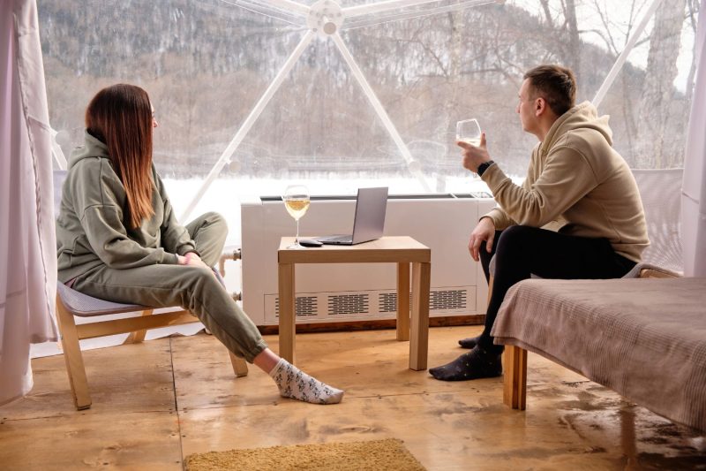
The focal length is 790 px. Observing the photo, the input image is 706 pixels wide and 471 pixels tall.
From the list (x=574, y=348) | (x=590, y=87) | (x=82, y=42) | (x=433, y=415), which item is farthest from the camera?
(x=590, y=87)

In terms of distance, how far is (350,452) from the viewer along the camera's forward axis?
2.32 m

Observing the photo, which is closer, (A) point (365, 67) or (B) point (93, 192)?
(B) point (93, 192)

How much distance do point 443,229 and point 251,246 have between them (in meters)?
0.96

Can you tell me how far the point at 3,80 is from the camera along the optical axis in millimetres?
2422

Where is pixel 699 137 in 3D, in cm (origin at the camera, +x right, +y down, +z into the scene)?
(131, -37, 299)

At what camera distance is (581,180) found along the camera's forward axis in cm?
295

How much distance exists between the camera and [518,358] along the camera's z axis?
8.82 feet

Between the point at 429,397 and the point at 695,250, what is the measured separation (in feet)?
3.75

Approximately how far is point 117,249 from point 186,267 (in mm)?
252

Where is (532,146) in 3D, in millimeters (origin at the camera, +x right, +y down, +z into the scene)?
(1059, -526, 4660)

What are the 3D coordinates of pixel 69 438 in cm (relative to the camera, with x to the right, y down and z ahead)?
(-90, 64, 249)

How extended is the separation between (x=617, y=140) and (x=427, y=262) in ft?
7.19

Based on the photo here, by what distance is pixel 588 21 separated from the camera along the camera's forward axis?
4.67 m

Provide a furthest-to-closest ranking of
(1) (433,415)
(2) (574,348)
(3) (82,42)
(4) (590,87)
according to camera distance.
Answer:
(4) (590,87) → (3) (82,42) → (1) (433,415) → (2) (574,348)

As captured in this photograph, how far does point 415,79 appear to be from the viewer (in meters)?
4.44

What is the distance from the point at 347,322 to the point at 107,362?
118 cm

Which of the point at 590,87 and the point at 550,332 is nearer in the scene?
the point at 550,332

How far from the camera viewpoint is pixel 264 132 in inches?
168

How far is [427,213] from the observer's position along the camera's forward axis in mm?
3934

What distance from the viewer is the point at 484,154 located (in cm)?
309

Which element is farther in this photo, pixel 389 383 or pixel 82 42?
pixel 82 42

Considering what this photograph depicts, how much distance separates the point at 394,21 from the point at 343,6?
0.29m
